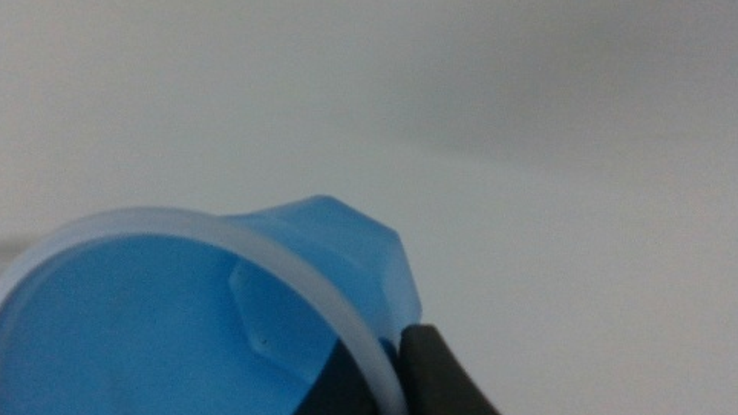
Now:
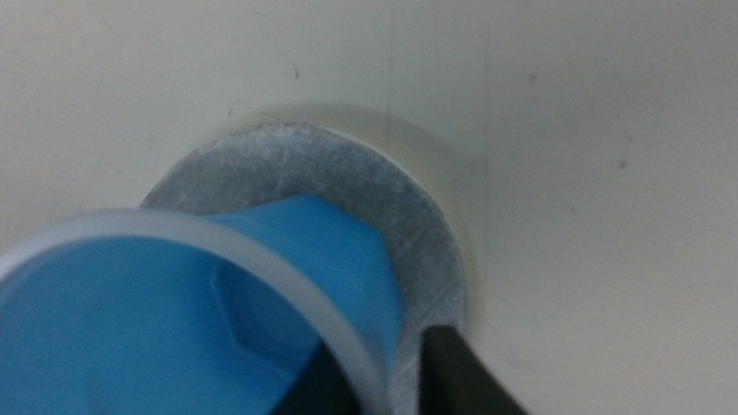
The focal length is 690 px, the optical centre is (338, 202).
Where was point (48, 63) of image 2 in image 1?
out of view
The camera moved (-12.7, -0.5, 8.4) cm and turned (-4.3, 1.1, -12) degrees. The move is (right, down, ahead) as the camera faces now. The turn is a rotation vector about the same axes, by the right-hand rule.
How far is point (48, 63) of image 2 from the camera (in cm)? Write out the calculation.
In image 1: out of view, so can't triangulate
Estimated depth ≈ 17.6 cm
